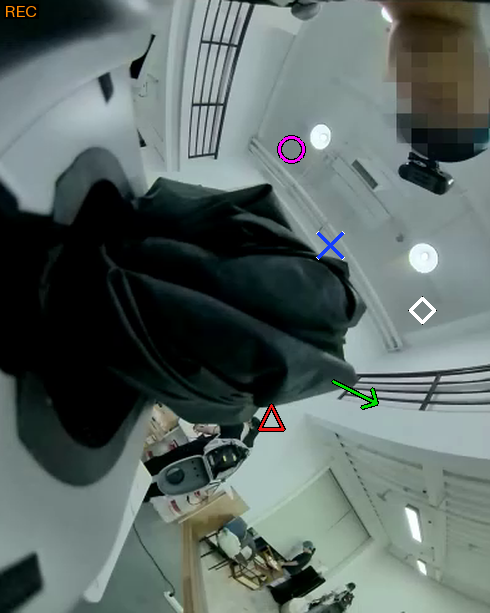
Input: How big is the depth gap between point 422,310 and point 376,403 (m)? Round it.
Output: 0.5 m
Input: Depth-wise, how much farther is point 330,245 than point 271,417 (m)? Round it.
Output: 1.2 m
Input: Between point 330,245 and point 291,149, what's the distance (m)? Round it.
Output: 2.7 m
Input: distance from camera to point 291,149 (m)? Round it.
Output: 3.8 m
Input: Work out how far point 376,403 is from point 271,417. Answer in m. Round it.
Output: 1.6 m
